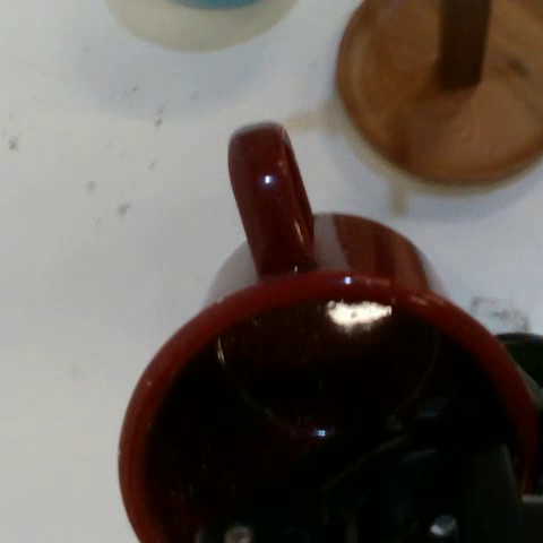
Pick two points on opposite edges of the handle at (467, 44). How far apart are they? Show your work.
Actual span ~ 2.4 cm
Edges: (441, 43), (485, 45)
Apparent span = sqrt((485 - 441)**2 + (45 - 43)**2) = 44 px
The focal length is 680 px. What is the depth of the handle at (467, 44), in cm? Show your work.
Distance = focal length * actual span / apparent span = 680 * 2.4 / 44 = 37.1 cm
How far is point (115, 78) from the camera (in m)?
0.444
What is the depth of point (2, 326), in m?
0.404
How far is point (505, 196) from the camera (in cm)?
39.7
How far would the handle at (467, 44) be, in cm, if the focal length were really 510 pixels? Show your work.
Distance = focal length * actual span / apparent span = 510 * 2.4 / 44 = 27.8 cm
